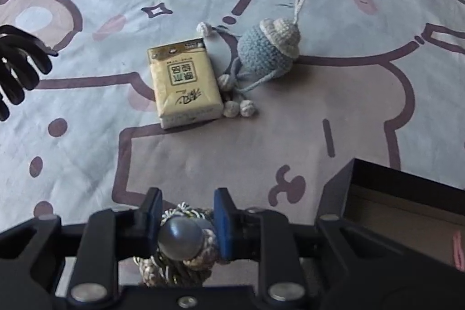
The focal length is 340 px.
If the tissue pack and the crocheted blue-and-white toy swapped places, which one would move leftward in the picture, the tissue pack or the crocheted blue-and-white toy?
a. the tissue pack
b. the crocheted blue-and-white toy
b

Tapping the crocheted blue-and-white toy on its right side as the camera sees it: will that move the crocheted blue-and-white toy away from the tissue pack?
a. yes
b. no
b

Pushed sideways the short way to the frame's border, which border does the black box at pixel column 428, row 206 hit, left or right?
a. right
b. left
a

